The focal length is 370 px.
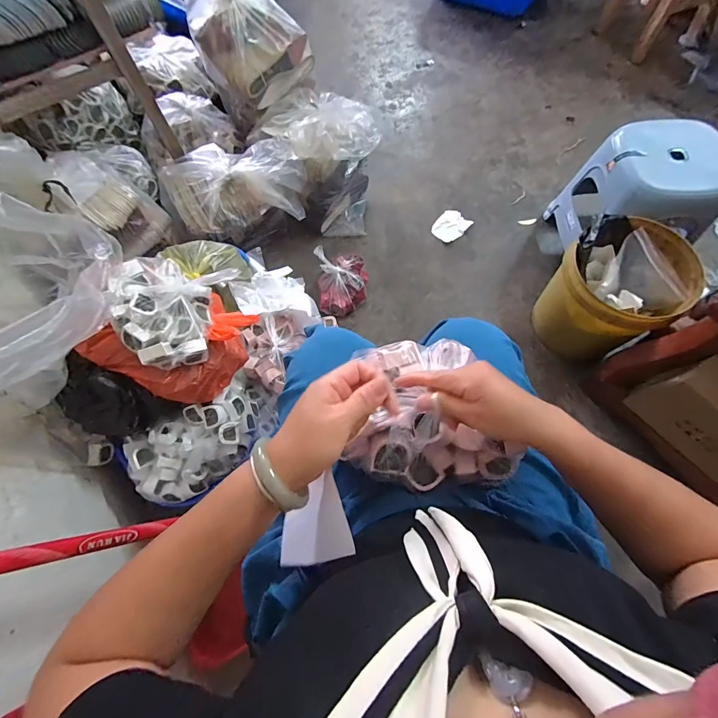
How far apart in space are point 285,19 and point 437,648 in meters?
1.539

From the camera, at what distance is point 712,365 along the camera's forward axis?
2.338 feet

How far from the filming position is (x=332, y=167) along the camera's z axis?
1.091 metres

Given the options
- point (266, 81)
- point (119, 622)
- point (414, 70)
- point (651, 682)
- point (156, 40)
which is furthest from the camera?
point (414, 70)

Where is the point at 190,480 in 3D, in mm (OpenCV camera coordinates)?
(-352, 251, 764)

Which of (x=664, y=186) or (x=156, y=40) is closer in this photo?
(x=664, y=186)

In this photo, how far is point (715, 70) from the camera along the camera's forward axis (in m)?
1.576

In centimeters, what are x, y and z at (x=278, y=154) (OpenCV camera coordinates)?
(-23.0, -58.4, 102.9)

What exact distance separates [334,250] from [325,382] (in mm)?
997

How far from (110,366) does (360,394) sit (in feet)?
1.973

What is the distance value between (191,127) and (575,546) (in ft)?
5.085

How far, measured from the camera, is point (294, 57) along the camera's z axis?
114.6 centimetres

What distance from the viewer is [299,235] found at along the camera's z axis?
127.9 centimetres

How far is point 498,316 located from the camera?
1.150 meters

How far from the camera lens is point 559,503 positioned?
18.39 inches

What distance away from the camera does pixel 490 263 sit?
1211 mm

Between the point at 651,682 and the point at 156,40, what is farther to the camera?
the point at 156,40

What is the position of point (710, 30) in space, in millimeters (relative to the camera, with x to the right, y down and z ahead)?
(1520, -1424, 1570)

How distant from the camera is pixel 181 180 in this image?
1.074m

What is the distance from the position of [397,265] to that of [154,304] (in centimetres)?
76.5

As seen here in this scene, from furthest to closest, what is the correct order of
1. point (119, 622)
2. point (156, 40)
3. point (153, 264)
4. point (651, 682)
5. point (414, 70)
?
point (414, 70) > point (156, 40) > point (153, 264) > point (119, 622) > point (651, 682)

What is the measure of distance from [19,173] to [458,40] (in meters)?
1.876

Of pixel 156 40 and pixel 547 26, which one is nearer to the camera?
pixel 156 40
